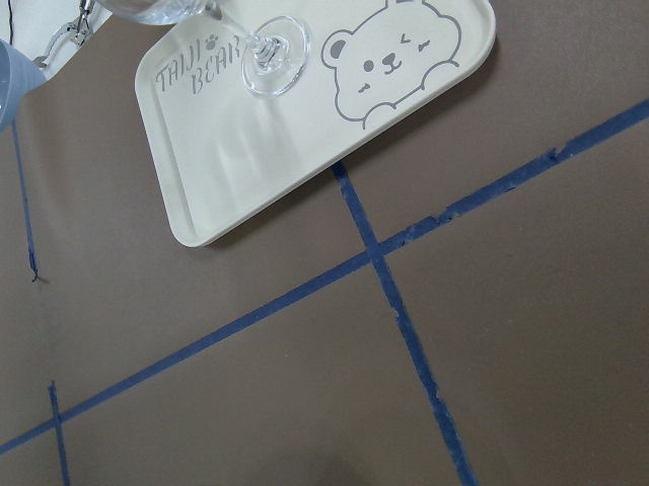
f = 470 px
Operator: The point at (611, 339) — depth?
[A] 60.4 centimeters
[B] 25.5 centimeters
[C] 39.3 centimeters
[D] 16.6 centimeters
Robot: B
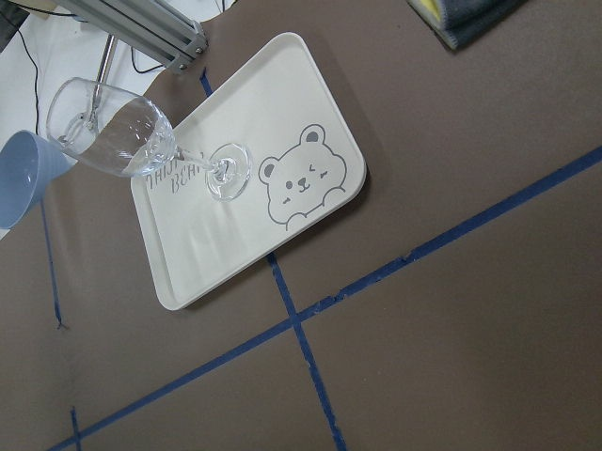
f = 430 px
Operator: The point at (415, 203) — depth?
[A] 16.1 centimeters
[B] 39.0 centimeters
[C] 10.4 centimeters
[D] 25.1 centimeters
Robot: B
